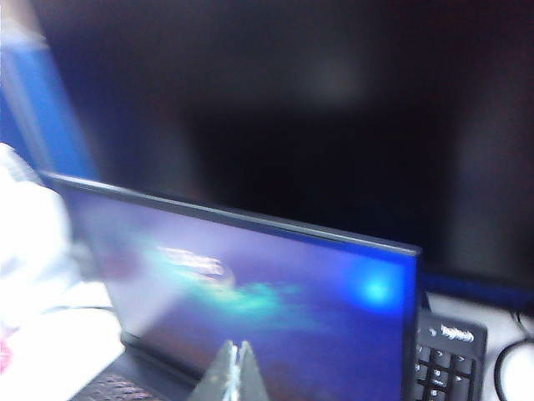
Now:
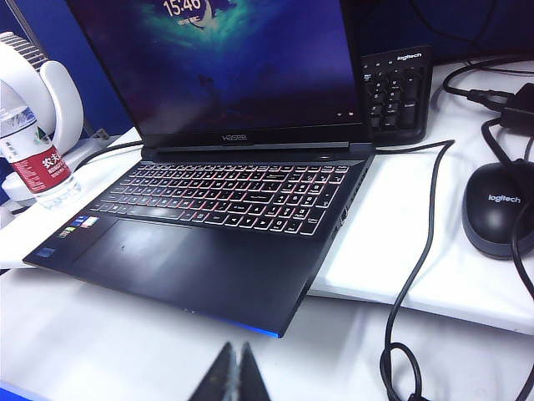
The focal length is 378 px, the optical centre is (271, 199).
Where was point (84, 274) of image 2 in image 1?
out of view
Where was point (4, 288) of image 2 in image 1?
out of view
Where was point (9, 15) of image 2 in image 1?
[20, 108]
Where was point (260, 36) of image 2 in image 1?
[289, 335]
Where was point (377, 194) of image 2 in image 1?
out of view
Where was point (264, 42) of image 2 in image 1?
[291, 342]
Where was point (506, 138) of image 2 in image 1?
out of view
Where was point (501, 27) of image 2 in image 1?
out of view
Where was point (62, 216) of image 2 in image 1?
out of view
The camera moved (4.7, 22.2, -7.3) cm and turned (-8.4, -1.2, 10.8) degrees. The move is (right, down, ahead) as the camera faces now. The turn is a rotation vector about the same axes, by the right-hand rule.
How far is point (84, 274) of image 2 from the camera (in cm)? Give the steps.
Same point in image 1: out of view, so can't triangulate
Estimated depth ≈ 38.0 cm
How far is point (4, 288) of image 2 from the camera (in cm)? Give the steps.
Same point in image 1: out of view, so can't triangulate
Estimated depth ≈ 54.4 cm
